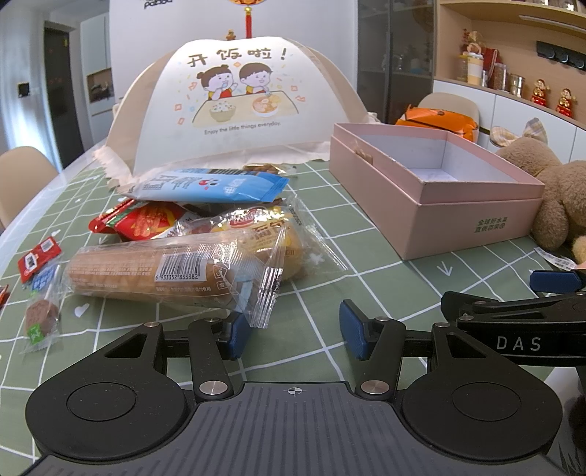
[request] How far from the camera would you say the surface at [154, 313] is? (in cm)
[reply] Approximately 16.5 cm
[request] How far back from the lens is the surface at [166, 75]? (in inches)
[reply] Approximately 14.1 in
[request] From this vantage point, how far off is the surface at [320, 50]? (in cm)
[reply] Approximately 169.3 cm
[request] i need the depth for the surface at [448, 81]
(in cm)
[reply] Approximately 105.7 cm
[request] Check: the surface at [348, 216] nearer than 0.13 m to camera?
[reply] No
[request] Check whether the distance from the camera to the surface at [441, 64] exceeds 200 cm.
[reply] No
